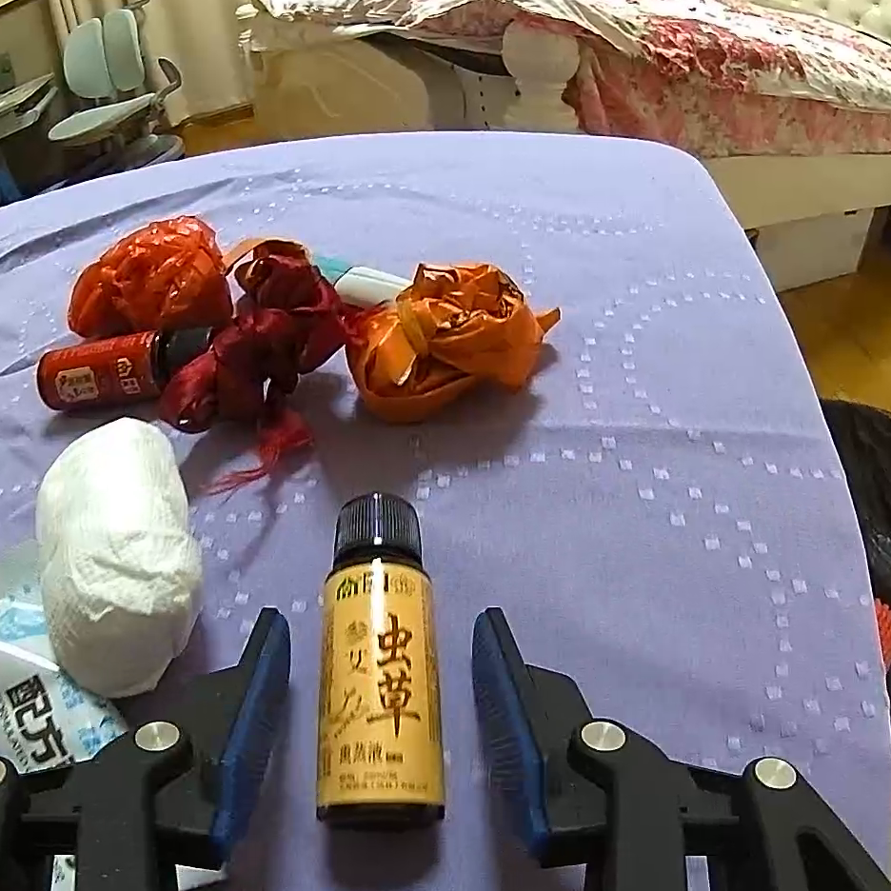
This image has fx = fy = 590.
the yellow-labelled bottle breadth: 2.2 cm
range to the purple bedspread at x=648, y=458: 14.9 cm
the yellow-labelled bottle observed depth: 10.2 cm
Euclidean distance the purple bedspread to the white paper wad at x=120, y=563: 13.3 cm
